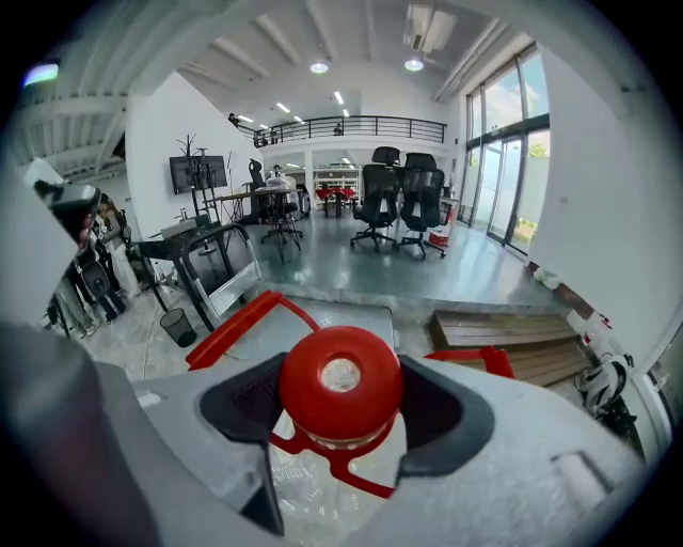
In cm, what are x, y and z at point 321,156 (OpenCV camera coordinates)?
(-89.3, -512.7, 586.8)

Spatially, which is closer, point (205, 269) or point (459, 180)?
point (205, 269)

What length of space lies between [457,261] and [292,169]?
6984 mm

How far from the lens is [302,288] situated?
4.325 feet

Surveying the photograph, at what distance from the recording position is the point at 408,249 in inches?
82.87

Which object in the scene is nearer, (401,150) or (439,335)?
(439,335)

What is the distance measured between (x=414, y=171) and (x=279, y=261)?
1720mm

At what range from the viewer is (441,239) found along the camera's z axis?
2.33 m

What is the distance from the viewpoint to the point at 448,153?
4.33 m

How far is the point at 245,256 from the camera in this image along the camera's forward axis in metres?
1.86

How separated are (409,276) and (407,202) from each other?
913 millimetres

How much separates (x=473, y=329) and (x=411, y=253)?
1200mm

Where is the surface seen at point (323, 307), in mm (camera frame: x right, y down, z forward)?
(-149, 230, 1253)

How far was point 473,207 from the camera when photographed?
11.989 ft

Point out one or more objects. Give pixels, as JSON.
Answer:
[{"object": "jug", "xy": [338, 374]}]

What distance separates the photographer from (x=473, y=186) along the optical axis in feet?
11.87

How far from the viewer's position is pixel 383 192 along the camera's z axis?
1.69m

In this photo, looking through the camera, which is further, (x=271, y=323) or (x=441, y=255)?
(x=441, y=255)
